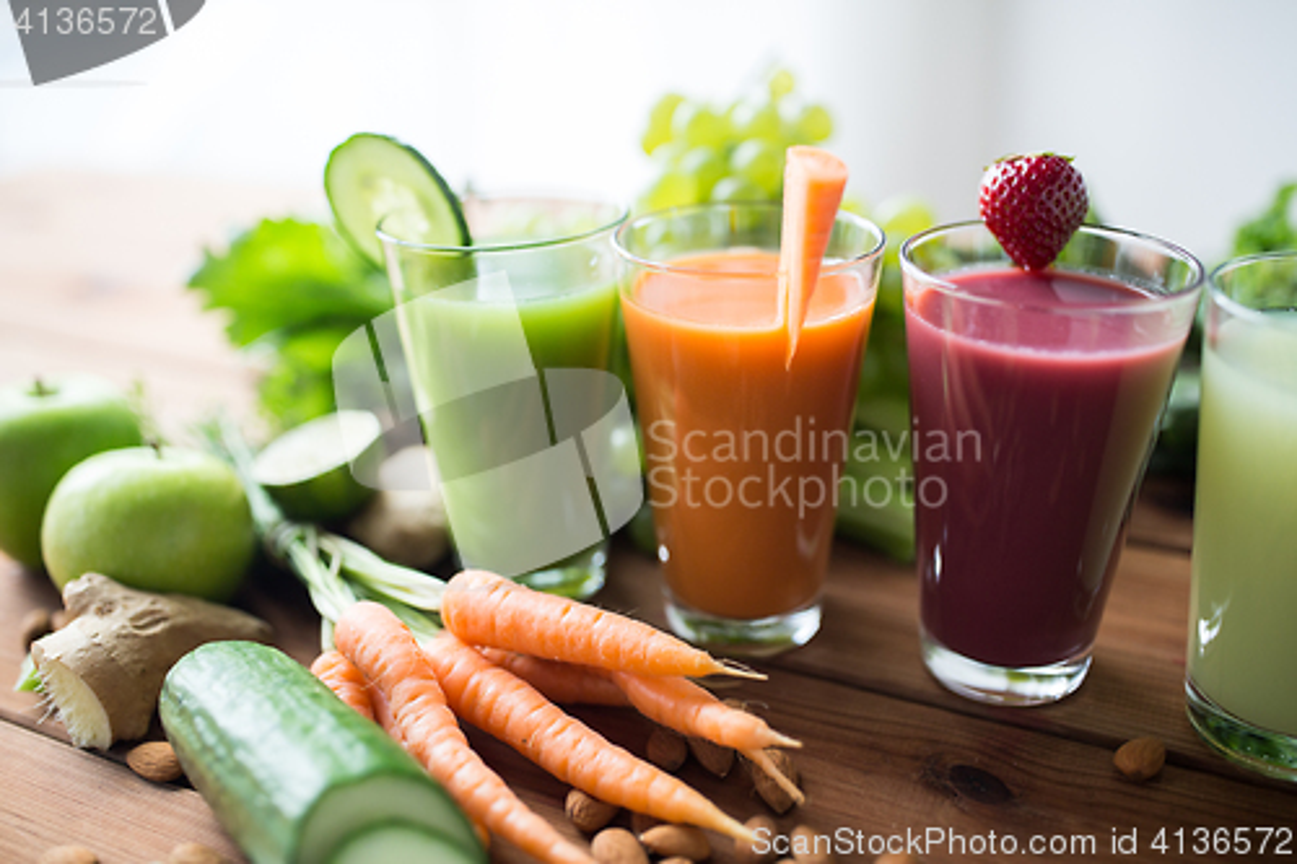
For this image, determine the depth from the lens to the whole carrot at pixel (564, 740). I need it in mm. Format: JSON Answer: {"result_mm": 446}
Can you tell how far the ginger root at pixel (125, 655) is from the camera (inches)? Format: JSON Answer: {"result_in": 18.5}
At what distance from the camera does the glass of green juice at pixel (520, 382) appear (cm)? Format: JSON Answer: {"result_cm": 50.4}
